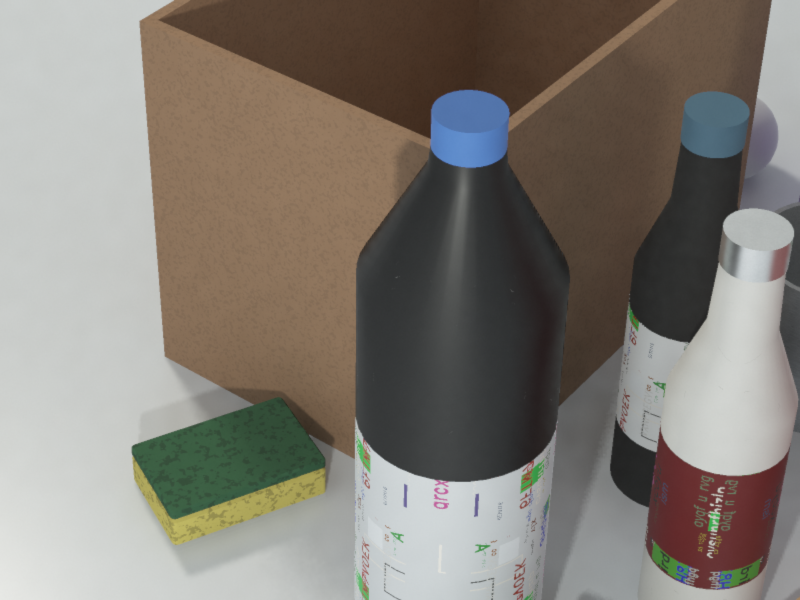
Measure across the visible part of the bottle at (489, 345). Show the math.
Real size ≈ 8.5 cm
Edges: (356, 344), (563, 346)
Size in the image = √((563 - 356)² + (346 - 344)²) = 207 px
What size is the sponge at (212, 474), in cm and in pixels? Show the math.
Real size ≈ 9.1 cm
Edges: (145, 498), (311, 439)
Size in the image = √((311 - 145)² + (498 - 439)²) = 176 px
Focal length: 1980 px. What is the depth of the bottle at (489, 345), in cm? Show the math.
Depth = focal length × real size / size in the image = 1980 × 8.5 / 207 = 81.3 cm
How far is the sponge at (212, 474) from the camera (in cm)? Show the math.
Depth = focal length × real size / size in the image = 1980 × 9.1 / 176 = 102.4 cm
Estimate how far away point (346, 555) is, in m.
1.008
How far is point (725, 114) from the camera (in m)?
0.911
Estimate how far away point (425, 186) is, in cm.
77.8
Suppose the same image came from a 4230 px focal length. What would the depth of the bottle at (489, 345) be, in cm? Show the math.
Depth = focal length × real size / size in the image = 4230 × 8.5 / 207 = 173.7 cm
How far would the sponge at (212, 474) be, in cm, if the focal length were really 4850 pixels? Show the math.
Depth = focal length × real size / size in the image = 4850 × 9.1 / 176 = 250.8 cm
